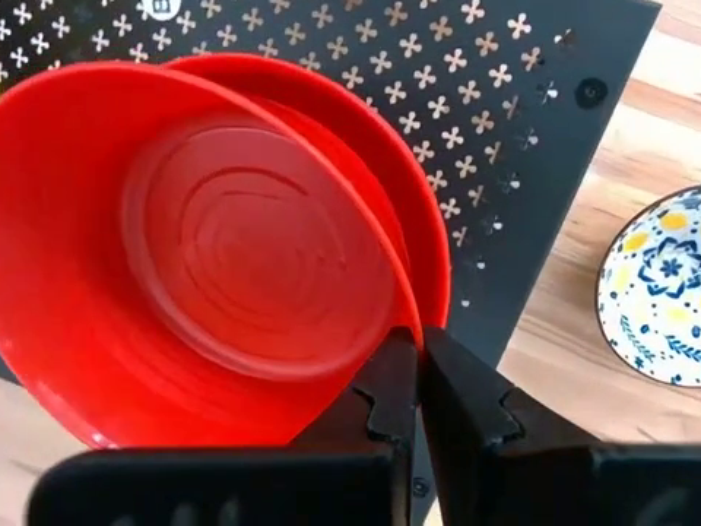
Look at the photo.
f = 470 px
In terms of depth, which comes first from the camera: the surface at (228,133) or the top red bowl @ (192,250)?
surface at (228,133)
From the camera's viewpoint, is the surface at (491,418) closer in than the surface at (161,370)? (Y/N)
Y
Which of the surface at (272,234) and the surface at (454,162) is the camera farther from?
surface at (454,162)
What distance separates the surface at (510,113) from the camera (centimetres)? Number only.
16.1
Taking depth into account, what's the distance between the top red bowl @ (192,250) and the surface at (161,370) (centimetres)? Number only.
4.1
